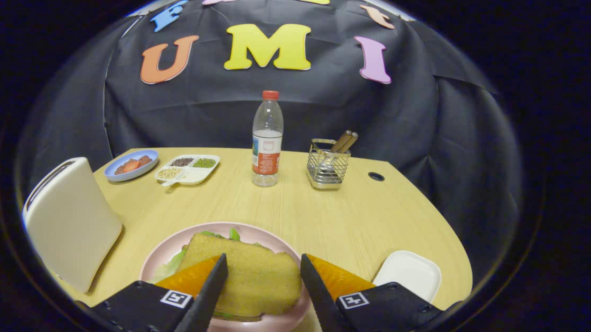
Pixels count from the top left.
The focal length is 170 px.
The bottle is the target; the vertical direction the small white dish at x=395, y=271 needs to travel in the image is up.
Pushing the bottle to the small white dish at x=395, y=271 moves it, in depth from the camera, closer
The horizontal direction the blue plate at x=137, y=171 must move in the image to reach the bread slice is right.
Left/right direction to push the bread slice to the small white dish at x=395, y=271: right.
